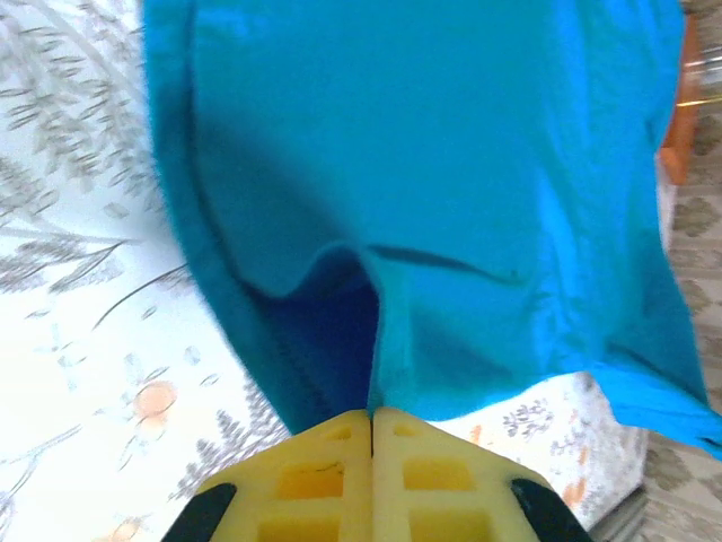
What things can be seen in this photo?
There is a blue cloth item, a white surface with a floral print, two yellow gripper fingers with dark parts beside them, an orange object, something clear at the upper right, and a patterned brownish surface.
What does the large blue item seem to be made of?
It seems to be made of soft fabric.
is the surface at <486, 239> closer than 20 inches to the camera
yes
what depth is the surface at <132, 299> at
(Unit: inches) No need to be exact.
5 inches
The cloth located at <451, 169> is how far from the camera? (Unit: inches) No need to be exact.
10 inches
Distance of the surface at <211, 466> from camera < 9 inches?
yes
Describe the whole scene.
A piece of bright blue fabric lies loosely on a white surface printed with grey plants and orange flowers, and its edge is lifted into a fold near a pair of yellow gripper fingers. Along the right side there is a patterned beige and brown area, with an orange object and something clear near the top corner.
